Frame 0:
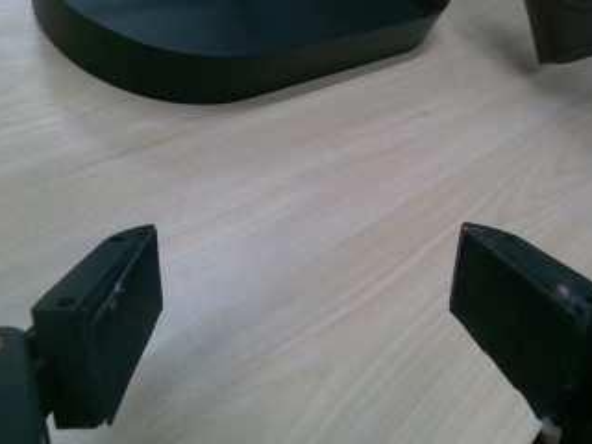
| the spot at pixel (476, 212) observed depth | 23 cm |
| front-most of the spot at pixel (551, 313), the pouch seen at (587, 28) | the spot at pixel (551, 313) |
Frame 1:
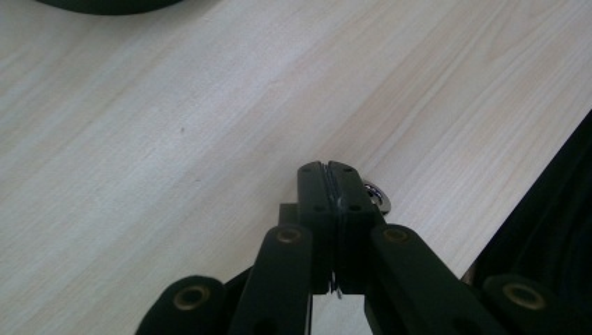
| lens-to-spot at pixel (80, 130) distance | 13 cm |
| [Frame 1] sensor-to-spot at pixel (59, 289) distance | 13 cm |
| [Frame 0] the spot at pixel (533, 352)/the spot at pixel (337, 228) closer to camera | the spot at pixel (533, 352) |
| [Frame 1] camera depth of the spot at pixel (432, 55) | 17 cm |
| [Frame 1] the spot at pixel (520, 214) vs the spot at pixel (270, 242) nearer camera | the spot at pixel (270, 242) |
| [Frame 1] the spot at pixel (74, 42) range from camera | 13 cm |
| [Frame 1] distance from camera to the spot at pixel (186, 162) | 14 cm |
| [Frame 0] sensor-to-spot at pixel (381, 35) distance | 25 cm |
